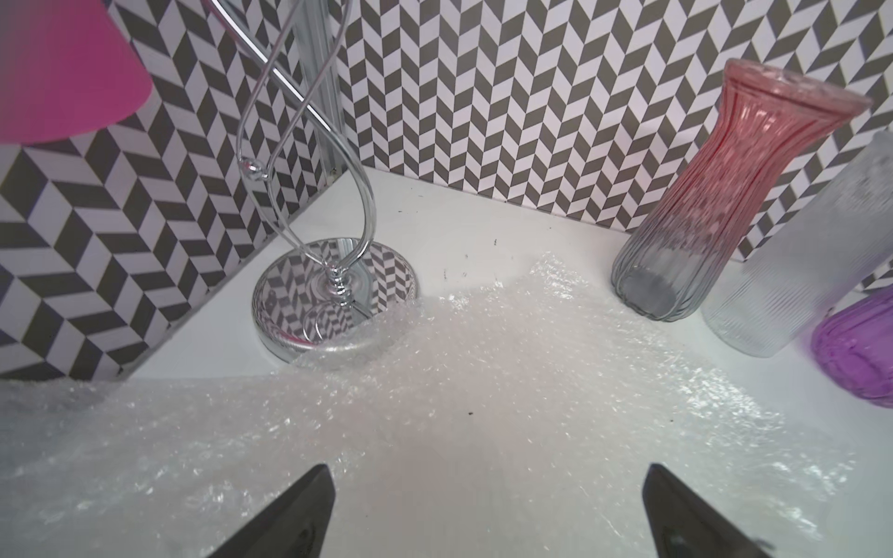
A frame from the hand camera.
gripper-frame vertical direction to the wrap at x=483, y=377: down
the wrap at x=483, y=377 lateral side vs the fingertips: right
